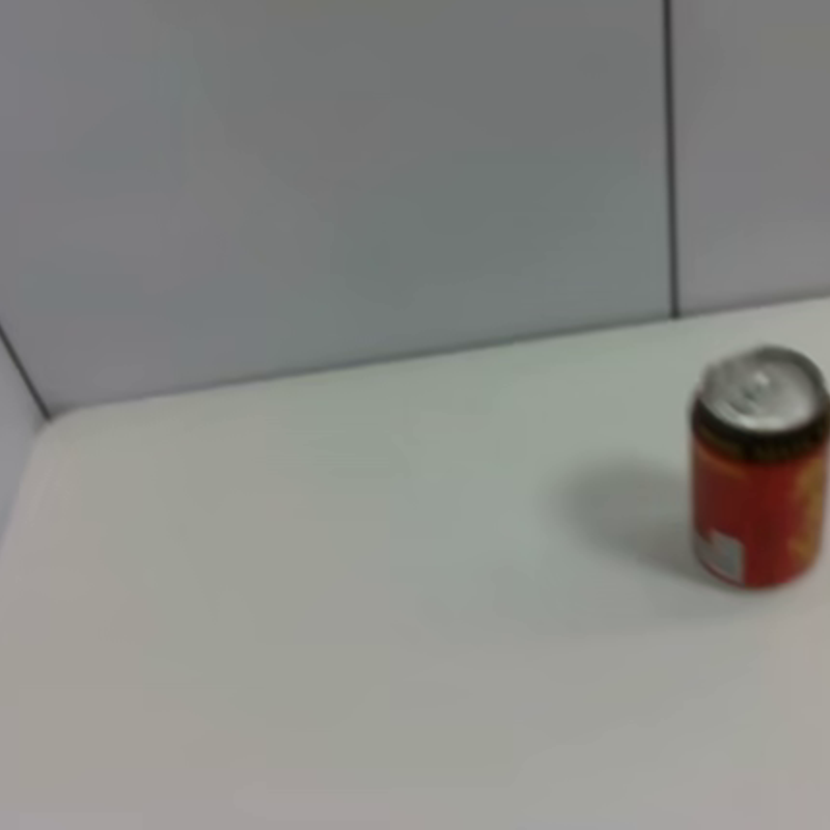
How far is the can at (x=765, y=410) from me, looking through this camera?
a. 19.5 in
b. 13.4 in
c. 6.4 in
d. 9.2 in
a

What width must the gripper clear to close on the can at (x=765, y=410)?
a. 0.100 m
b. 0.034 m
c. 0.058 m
c

